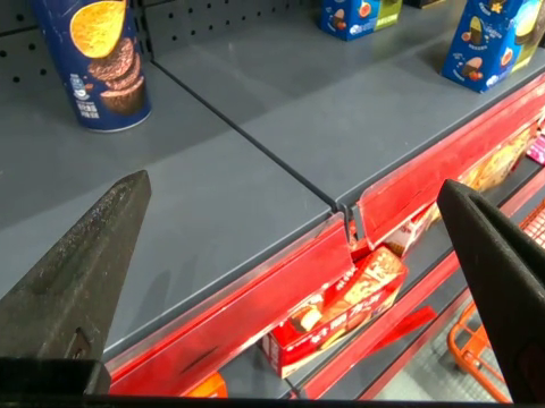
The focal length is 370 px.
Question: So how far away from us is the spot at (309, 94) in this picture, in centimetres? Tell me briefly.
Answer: From the viewpoint of this photo, the spot at (309, 94) is 33.8 centimetres away.

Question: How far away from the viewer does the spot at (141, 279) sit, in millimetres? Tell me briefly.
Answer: The spot at (141, 279) sits 207 millimetres from the camera.

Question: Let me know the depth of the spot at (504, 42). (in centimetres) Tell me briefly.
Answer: The spot at (504, 42) is at a depth of 34.4 centimetres.

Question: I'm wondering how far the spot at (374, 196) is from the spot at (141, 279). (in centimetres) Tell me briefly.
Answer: Measured point to point, the spot at (141, 279) and the spot at (374, 196) are 16.9 centimetres apart.

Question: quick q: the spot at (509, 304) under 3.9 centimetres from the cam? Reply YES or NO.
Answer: NO

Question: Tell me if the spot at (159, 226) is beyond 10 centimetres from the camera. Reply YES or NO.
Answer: YES

